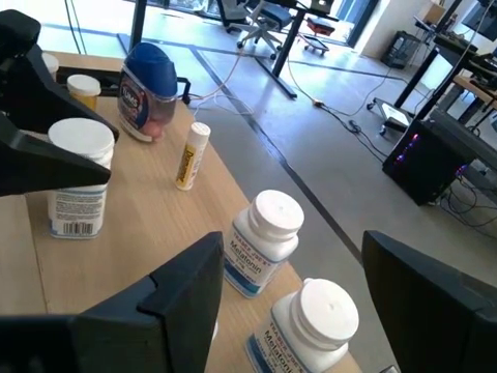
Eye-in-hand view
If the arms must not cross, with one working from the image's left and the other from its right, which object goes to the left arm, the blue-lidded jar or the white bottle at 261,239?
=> The blue-lidded jar
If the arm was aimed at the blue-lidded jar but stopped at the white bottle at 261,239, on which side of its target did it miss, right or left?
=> Right
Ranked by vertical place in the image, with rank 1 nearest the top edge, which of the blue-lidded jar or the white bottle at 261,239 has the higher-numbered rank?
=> The white bottle
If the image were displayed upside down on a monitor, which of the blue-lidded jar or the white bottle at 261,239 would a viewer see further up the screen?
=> The white bottle
